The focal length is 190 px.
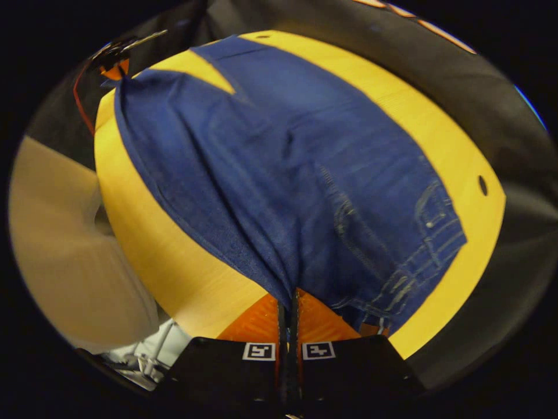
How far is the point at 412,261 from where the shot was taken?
18.0 cm

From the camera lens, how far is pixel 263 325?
0.286 ft

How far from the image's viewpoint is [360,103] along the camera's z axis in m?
0.24

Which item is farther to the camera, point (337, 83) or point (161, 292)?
point (337, 83)

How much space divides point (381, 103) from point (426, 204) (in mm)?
228

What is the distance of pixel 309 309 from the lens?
10.7 cm

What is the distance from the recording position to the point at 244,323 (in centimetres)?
8.9

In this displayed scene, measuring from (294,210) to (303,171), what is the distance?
52 millimetres

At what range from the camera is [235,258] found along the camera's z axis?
7.23 inches

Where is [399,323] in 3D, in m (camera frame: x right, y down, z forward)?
(0.156, 0.170, 0.161)

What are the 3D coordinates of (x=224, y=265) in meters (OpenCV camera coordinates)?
(-0.059, 0.067, 0.187)

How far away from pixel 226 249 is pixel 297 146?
0.16 meters

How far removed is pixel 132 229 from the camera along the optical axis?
0.20 m

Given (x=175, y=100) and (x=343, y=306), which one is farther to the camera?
(x=175, y=100)

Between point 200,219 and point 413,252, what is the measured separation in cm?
26.1

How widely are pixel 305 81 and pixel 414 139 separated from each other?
214 mm

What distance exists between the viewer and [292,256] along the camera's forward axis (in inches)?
7.00

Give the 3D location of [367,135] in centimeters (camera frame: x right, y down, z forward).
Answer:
(12.4, -12.1, 22.3)

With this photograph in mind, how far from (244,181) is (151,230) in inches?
5.50

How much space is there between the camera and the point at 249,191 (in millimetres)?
199
